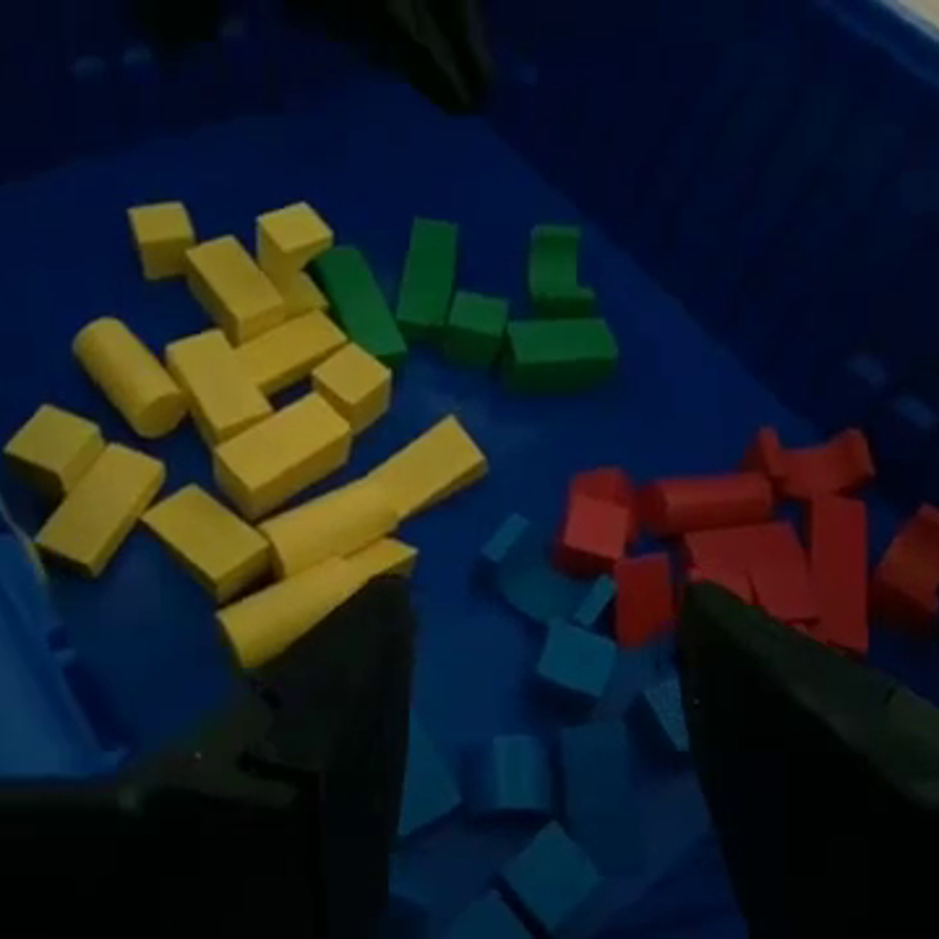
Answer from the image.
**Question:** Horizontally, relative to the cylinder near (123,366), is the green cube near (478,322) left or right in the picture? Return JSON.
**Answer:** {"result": "right"}

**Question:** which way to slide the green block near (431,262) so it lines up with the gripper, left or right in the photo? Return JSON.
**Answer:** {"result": "right"}

